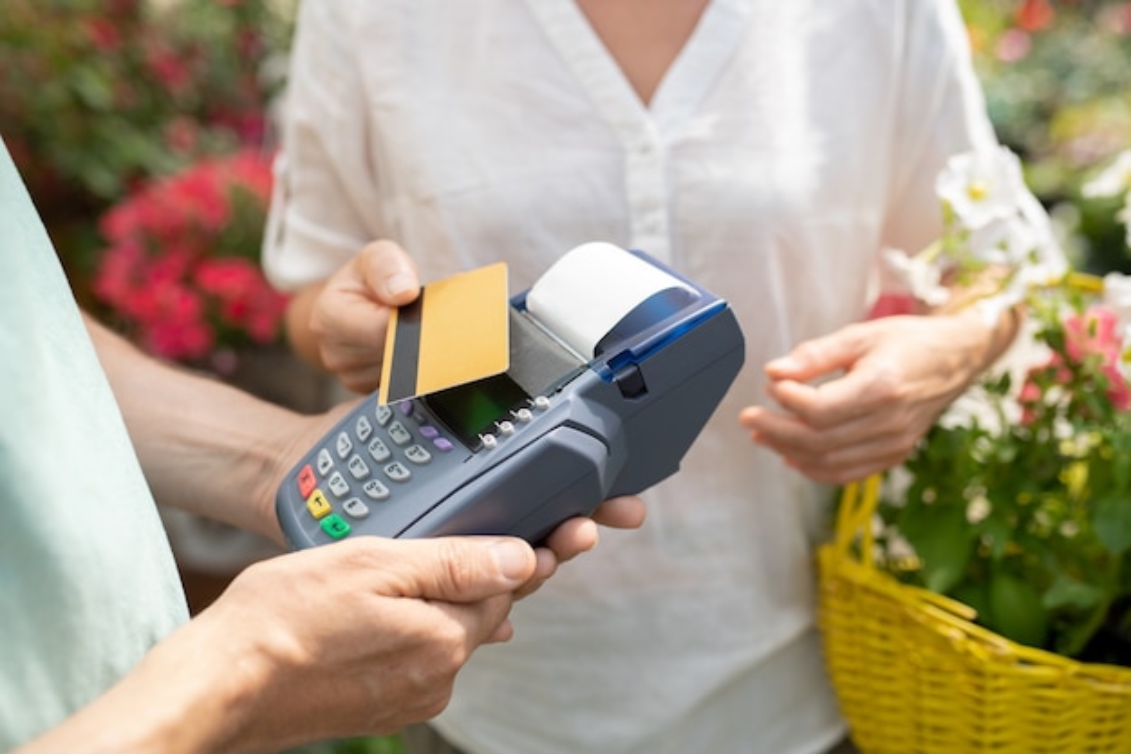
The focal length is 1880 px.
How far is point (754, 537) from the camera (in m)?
0.914
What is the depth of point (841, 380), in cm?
81.8
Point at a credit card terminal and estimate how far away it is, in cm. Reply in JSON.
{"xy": [533, 413], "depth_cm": 70.8}
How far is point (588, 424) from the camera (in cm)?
70.6
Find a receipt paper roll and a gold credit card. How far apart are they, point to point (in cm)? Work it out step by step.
Receipt paper roll: at (593, 293), depth ≈ 72.8 cm
Gold credit card: at (448, 335), depth ≈ 73.2 cm
Offset across the image ≈ 5.8 cm
Depth offset = 73.2 − 72.8 = 0.4 cm
Distance = √(offset across the image² + depth offset²) = √(5.8² + 0.4²) = 5.8 cm
